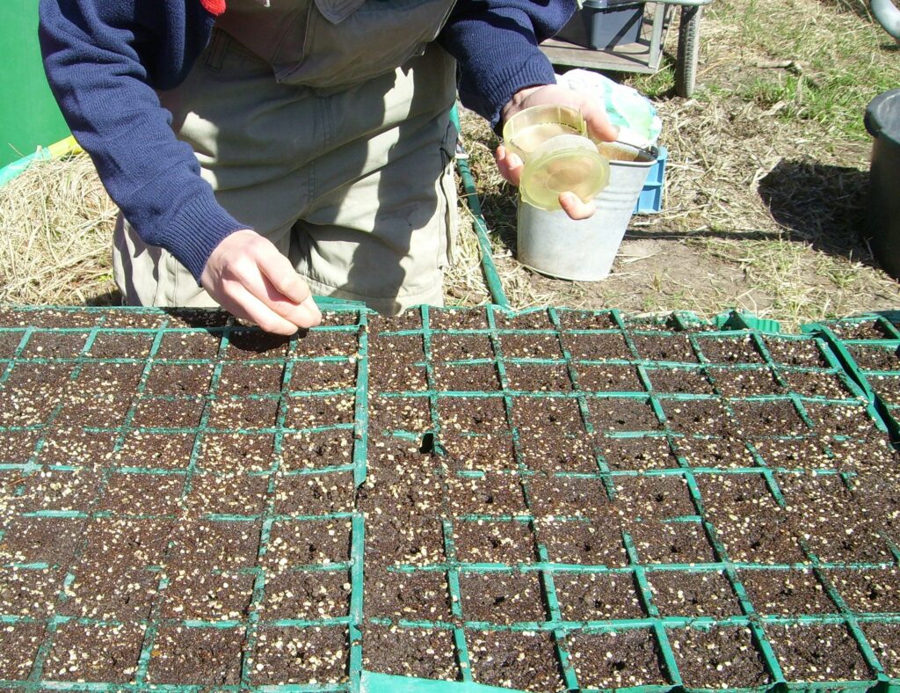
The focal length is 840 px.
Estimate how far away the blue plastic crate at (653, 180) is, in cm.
298.2
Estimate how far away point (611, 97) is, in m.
2.672
